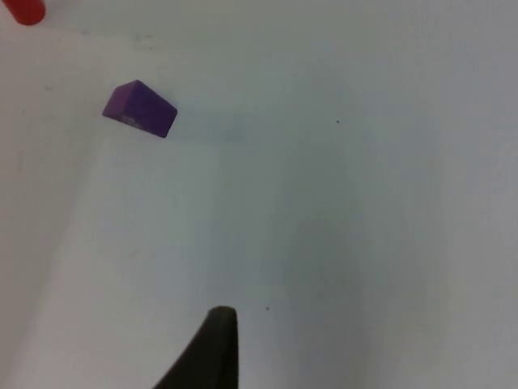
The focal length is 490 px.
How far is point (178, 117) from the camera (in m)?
0.421
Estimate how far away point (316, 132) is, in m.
0.417
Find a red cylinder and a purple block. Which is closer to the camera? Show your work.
Red cylinder: at (27, 12), depth ≈ 43.9 cm
Purple block: at (133, 105), depth ≈ 39.3 cm
Comparison: 39.3 < 43.9
Closer: purple block
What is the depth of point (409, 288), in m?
0.373
